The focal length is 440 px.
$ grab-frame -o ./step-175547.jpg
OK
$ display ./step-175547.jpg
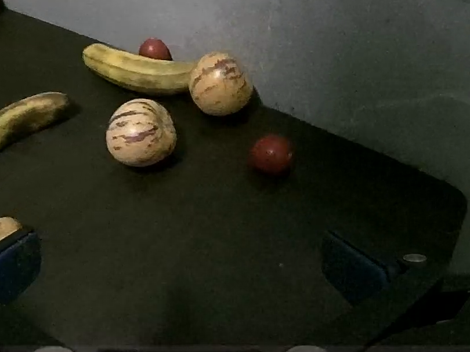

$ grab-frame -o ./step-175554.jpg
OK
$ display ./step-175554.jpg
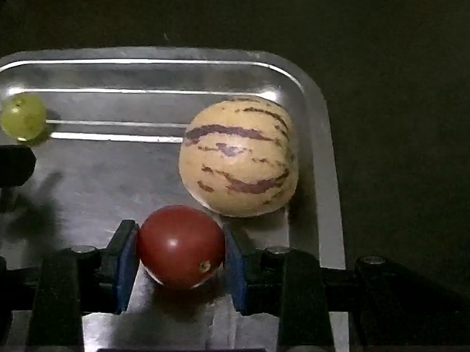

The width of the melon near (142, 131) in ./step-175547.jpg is 5.3 cm.
